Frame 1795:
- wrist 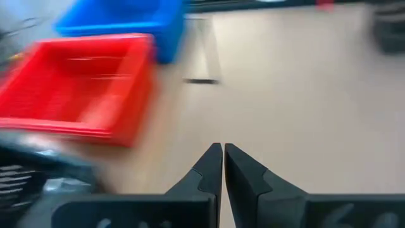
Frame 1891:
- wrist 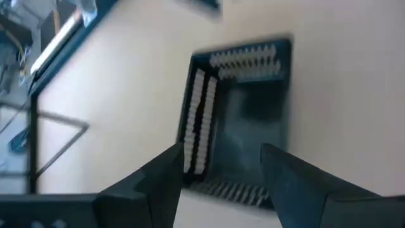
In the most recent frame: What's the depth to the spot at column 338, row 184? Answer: 6.3 centimetres.
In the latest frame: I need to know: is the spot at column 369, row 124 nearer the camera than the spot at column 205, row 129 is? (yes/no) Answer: Yes.
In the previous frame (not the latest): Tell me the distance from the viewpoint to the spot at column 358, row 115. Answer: 34.8 centimetres.
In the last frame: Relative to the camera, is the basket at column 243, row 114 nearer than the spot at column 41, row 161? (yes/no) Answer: Yes.
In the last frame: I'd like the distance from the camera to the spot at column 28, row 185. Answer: 46.0 centimetres.
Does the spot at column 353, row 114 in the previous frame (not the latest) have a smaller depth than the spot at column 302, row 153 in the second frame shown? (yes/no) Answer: No.
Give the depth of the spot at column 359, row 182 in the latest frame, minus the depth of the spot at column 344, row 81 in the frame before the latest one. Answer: -20.2 centimetres.
